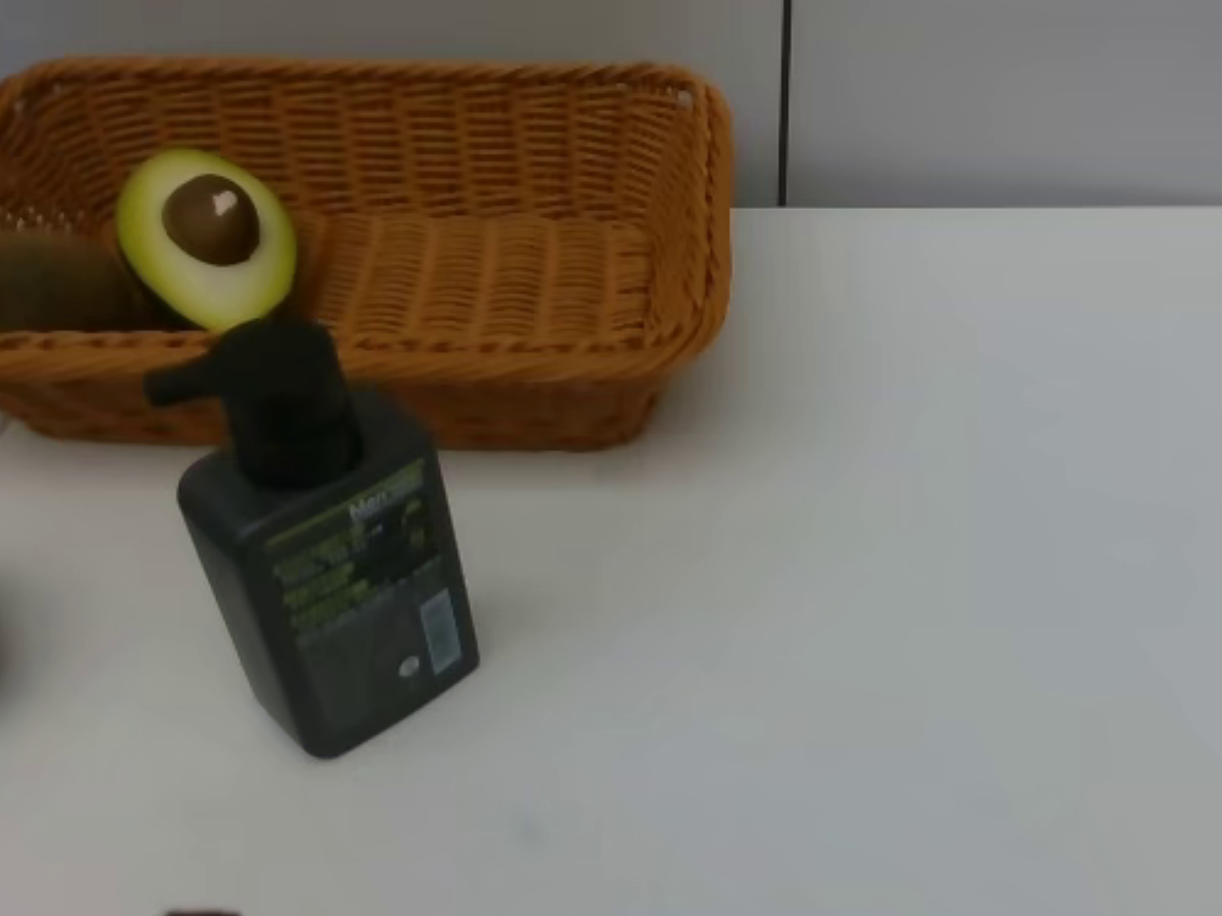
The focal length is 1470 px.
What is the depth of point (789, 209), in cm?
66.7
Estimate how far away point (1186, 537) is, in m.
0.527
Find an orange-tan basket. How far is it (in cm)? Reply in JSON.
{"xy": [525, 393], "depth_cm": 51.3}
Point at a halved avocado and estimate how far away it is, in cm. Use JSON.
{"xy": [206, 231], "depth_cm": 55.7}
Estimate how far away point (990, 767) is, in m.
0.456
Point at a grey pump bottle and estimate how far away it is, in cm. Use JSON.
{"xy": [331, 574], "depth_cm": 40.7}
